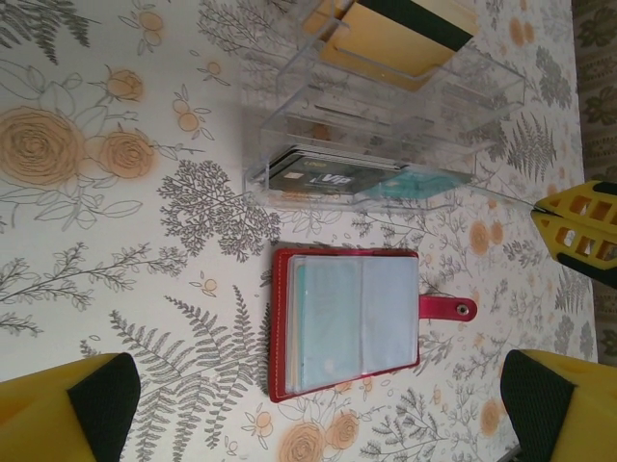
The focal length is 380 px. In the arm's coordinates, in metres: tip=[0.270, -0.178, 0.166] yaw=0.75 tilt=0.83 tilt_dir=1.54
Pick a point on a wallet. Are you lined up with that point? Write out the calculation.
Wallet: at (350, 307)
Going straight down, the gripper lands at: (155, 314)
Offset right in the image ≈ 0.140 m
Offset up in the image ≈ -0.005 m
Image right, in the arm's axes = (cos(yaw), sin(yaw)) = (cos(0.75), sin(0.75)) = (0.732, 0.682)
Image up, in the arm's axes = (-sin(yaw), cos(yaw)) = (-0.682, 0.732)
Move = offset right × image right + offset up × image up = 0.140 × (0.732, 0.682) + (-0.005) × (-0.682, 0.732) = (0.106, 0.092) m
New position = tip + move = (0.270, -0.178) + (0.106, 0.092) = (0.376, -0.086) m
Distance to move = √(0.106² + 0.092²) = 0.140 m
Lined up (within 0.02 m)? 0.140 ≥ 0.02, so no
